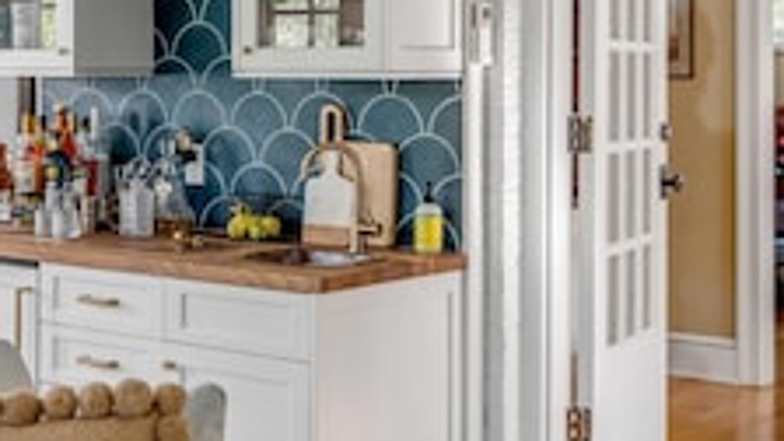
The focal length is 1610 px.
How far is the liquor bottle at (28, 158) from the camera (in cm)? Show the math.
Edge pixels: (31, 112), (28, 214)
Physical span ~ 31.3 cm
Span in pixels = sqrt((31 - 28)**2 + (214 - 112)**2) = 102 px
Distance = focal length * physical span / span in pixels = 1610 * 31.3 / 102 = 494.0 cm
